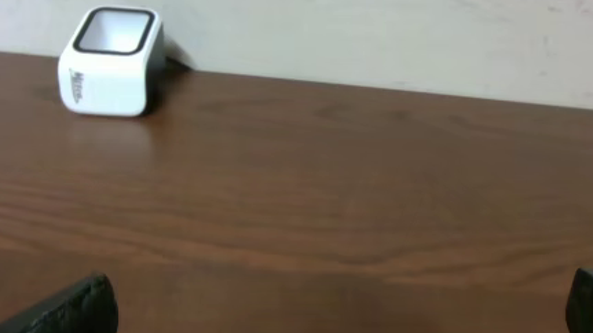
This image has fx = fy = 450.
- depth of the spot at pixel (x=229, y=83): 59 centimeters.
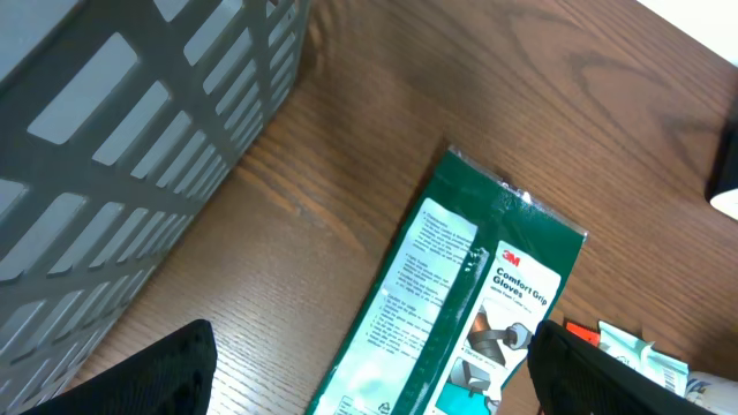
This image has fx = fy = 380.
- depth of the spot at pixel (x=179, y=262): 27 centimeters.
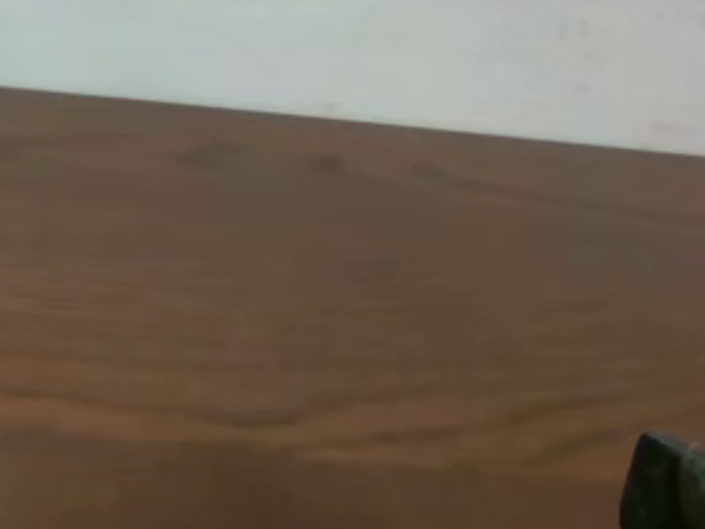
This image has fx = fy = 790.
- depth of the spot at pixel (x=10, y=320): 35 centimeters.
